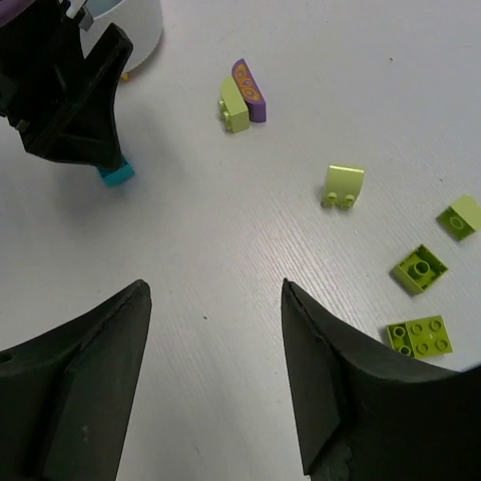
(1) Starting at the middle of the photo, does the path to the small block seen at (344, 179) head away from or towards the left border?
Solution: away from
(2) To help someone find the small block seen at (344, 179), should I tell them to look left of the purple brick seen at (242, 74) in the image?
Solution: no
